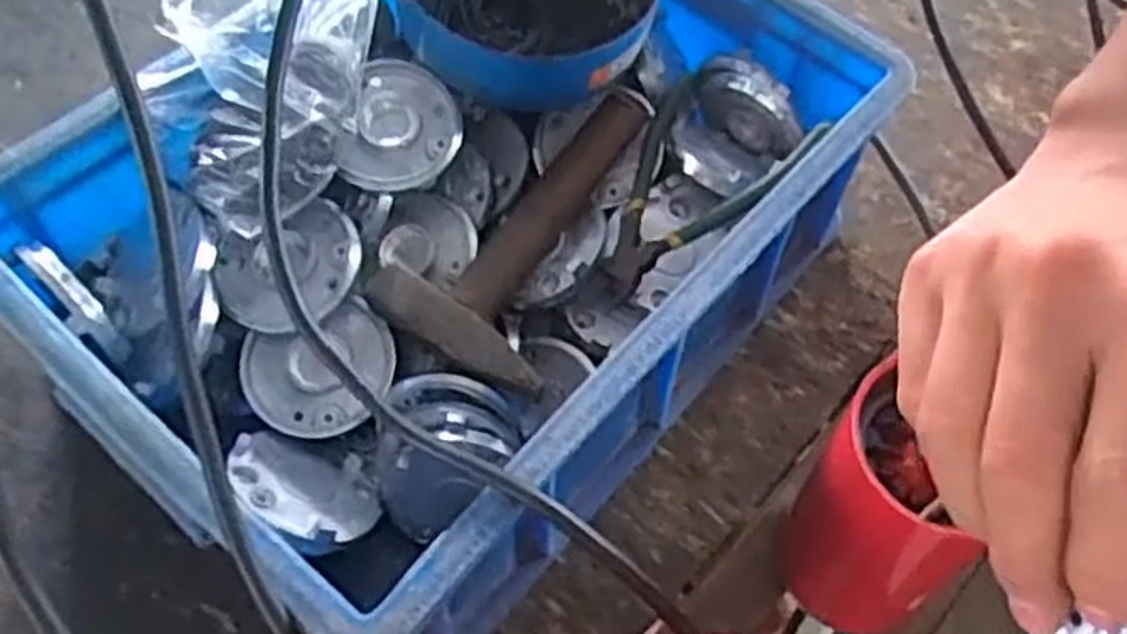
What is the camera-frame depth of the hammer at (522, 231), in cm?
54.1
